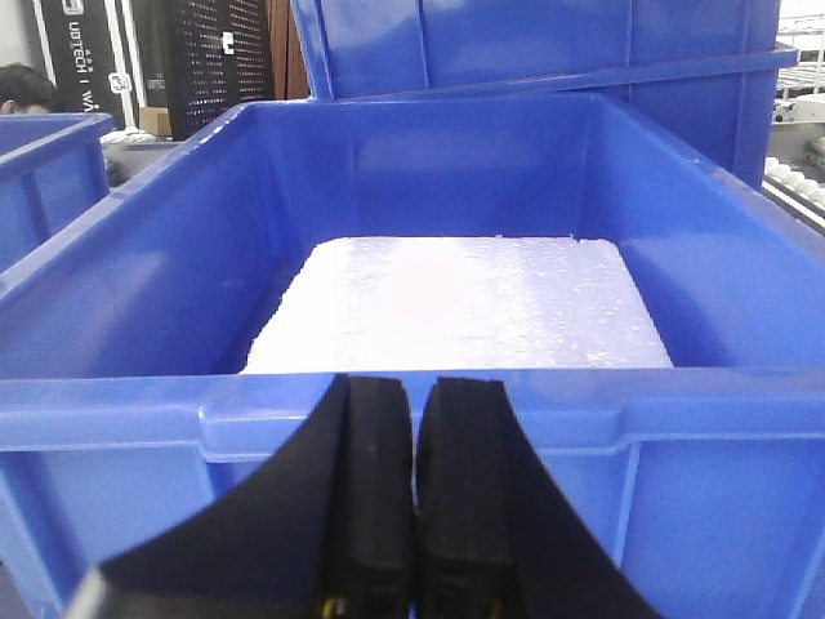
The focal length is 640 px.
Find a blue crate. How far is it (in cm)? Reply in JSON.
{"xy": [567, 421], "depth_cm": 17.6}
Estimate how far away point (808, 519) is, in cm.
21.6
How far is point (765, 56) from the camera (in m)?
0.571
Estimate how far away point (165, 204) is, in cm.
40.2
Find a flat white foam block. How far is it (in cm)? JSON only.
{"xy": [458, 302], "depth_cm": 42.1}
